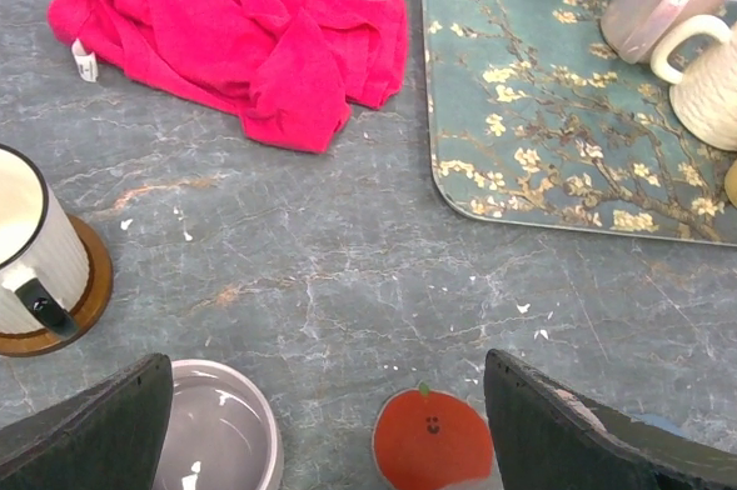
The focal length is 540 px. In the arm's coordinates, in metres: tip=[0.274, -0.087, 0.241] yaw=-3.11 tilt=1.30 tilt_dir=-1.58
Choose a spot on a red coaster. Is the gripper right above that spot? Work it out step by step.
Red coaster: pixel (432, 445)
Where the gripper would land: (283, 462)
Gap right in the picture ~ 0.105 m
Gap up in the picture ~ 0.015 m
Picture right, in the arm's axes = (cos(yaw), sin(yaw)) = (cos(-3.11), sin(-3.11)) = (-1.000, -0.032)
Picture up, in the arm's axes = (-sin(yaw), cos(yaw)) = (0.032, -1.000)
Move = gap right * picture right + gap up * picture up = 0.105 * (-1.000, -0.032) + 0.015 * (0.032, -1.000) = (-0.105, -0.018) m
Target = tip + move = (0.274, -0.087) + (-0.105, -0.018) = (0.169, -0.105) m
Distance to move = sqrt((-0.105)**2 + (-0.018)**2) = 0.107 m
Lined up (within 0.02 m)? 0.107 >= 0.02, so no
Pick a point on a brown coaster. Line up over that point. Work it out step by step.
Brown coaster: pixel (16, 345)
Where the gripper would land: (283, 462)
Gap right in the picture ~ -0.176 m
Gap up in the picture ~ 0.074 m
Picture right, in the arm's axes = (cos(yaw), sin(yaw)) = (cos(-3.11), sin(-3.11)) = (-1.000, -0.032)
Picture up, in the arm's axes = (-sin(yaw), cos(yaw)) = (0.032, -1.000)
Move = gap right * picture right + gap up * picture up = -0.176 * (-1.000, -0.032) + 0.074 * (0.032, -1.000) = (0.178, -0.068) m
Target = tip + move = (0.274, -0.087) + (0.178, -0.068) = (0.452, -0.155) m
Distance to move = sqrt(0.178**2 + (-0.068)**2) = 0.191 m
Lined up before the move (within 0.02 m)? 0.191 >= 0.02, so no
